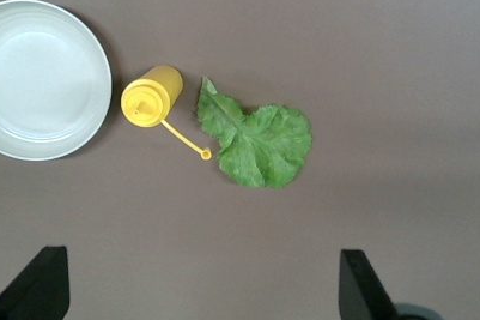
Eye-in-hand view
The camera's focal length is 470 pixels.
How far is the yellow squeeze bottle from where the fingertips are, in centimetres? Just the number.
28.5
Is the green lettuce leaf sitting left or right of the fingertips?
right
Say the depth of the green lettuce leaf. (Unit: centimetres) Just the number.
58.2
